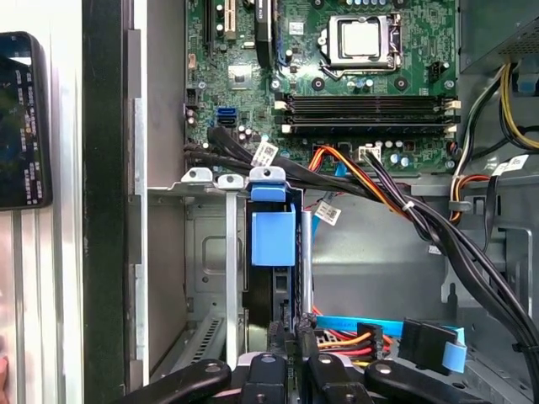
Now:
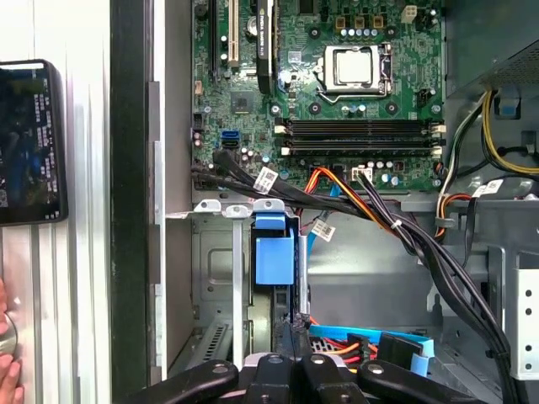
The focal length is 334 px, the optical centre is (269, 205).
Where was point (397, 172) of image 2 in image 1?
[407, 153]
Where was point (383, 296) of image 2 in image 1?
[392, 288]
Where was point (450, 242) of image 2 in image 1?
[465, 227]
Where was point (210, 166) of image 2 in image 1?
[205, 145]
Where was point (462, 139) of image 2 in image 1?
[478, 117]
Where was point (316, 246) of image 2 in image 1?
[319, 232]
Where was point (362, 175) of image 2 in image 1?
[370, 154]
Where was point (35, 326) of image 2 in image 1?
[18, 319]
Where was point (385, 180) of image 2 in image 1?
[394, 161]
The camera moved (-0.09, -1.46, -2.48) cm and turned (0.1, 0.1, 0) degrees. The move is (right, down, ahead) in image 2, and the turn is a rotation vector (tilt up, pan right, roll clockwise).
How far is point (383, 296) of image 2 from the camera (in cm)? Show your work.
Same point in image 1: (392, 288)
Lens distortion: small
Corrected for the turn = (392, 288) rotated by (-0.1, -0.1, 0) degrees = (391, 289)
Parallax in x = 391 - 383 = 8 px, too small to triangulate
Estimated depth ~ 34.2 cm
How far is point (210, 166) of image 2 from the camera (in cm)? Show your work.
Same point in image 1: (205, 145)
Lens distortion: small
Corrected for the turn = (205, 145) rotated by (-0.1, -0.1, 0) degrees = (204, 146)
Parallax in y = 146 - 166 = -20 px
Pixels from centre = 146 - 205 = -59 px
Depth = (focal length * move down - pixels from centre * move ahead) / parallax = (334 * (-1.46) - (-59) * (-2.48)) / (-20) = (-487.64 - 146.32) / (-20) = -633.96 / (-20) = 31.7 cm
